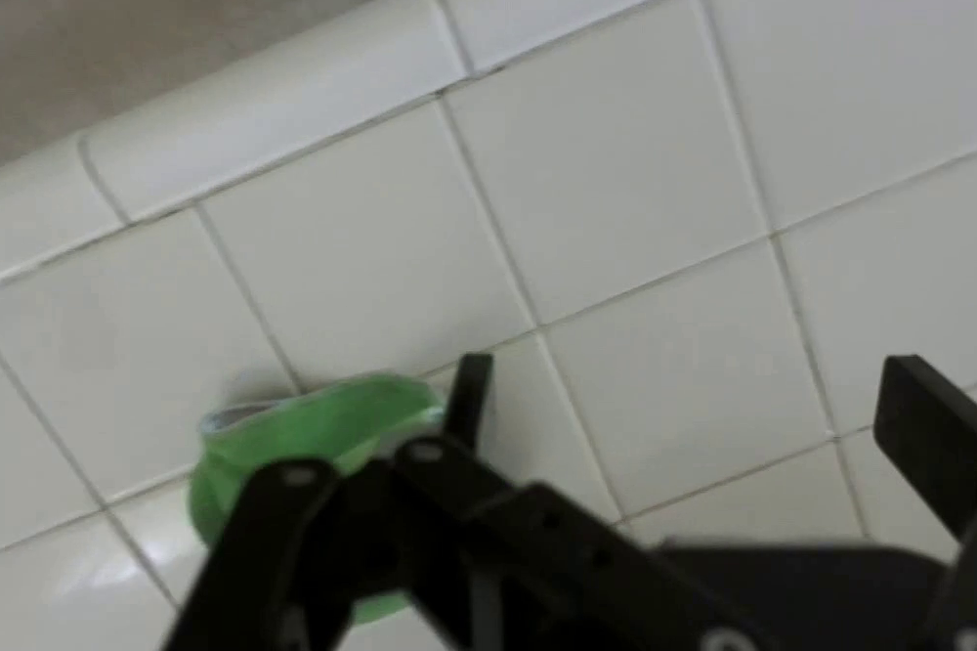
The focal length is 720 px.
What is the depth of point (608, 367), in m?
0.332
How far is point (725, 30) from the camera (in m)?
0.288
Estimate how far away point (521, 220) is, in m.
0.308
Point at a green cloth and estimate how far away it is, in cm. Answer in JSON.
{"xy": [332, 424], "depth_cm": 32.1}
